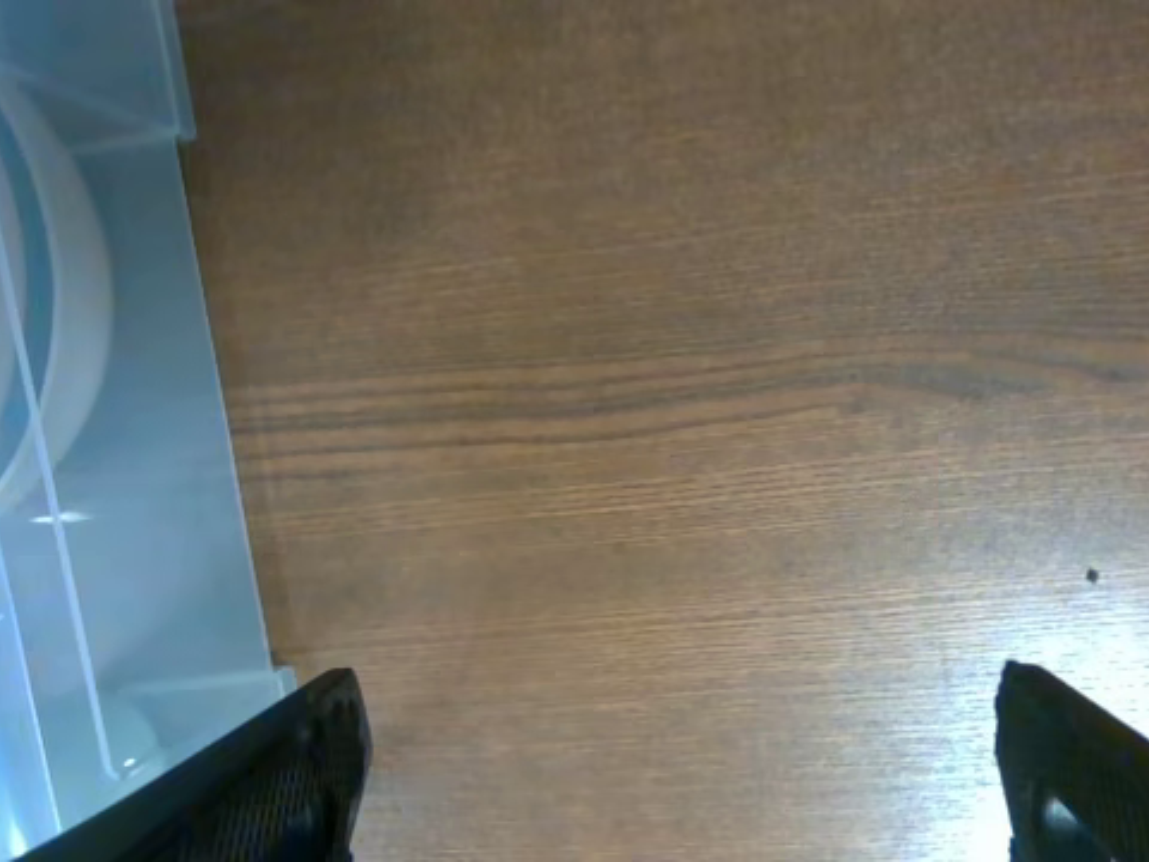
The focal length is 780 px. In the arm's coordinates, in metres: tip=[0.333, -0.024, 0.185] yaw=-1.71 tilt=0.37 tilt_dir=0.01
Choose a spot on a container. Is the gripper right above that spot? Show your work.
Container: at (82, 539)
Spot straight below the gripper: (694, 489)
Offset right in the image ≈ -0.239 m
Offset up in the image ≈ -0.023 m
Image right, in the arm's axes = (cos(yaw), sin(yaw)) = (cos(-1.71), sin(-1.71)) = (-0.139, -0.990)
Image up, in the arm's axes = (-sin(yaw), cos(yaw)) = (0.990, -0.139)
Move = offset right × image right + offset up × image up = -0.239 × (-0.139, -0.990) + (-0.023) × (0.990, -0.139) = (0.010, 0.240) m
Goal = tip + move = (0.333, -0.024) + (0.010, 0.240) = (0.343, 0.216) m
Length of the move = √(0.010² + 0.240²) = 0.240 m
Lined up (within 0.02 m)? 0.240 ≥ 0.02, so no
